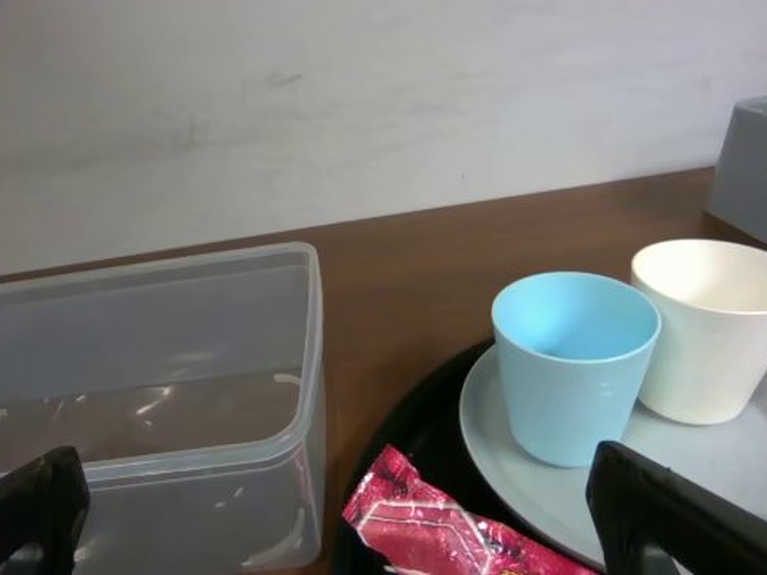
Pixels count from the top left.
Q1. How far must you still advance to be level with the red wrapper in inches? Leave out the unit.
A1. 4.0

Q2. Before grasping the red wrapper, should you move the gripper right? Yes or no?
A2. Yes.

Q3. in gripper-cam coordinates, is the red wrapper an up move or a down move?
A3. down

